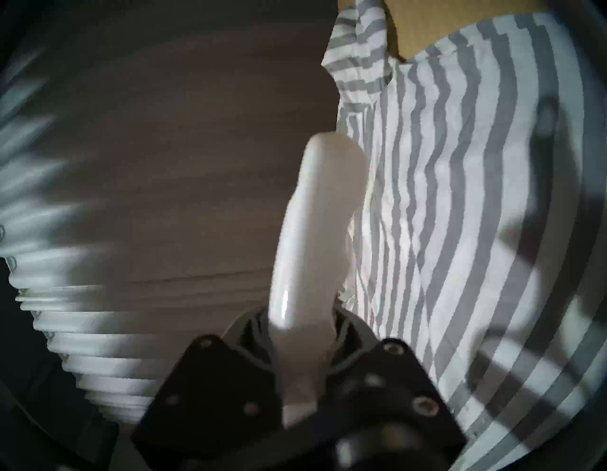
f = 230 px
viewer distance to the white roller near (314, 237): 3.2 in
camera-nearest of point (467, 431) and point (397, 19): point (467, 431)
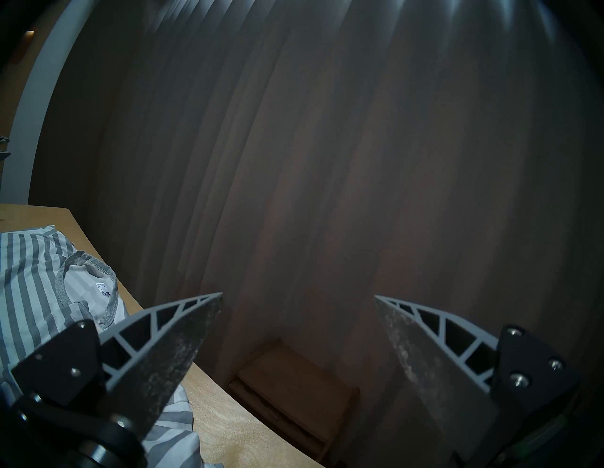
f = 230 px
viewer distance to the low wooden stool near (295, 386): 30.4 in
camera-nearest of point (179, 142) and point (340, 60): point (340, 60)
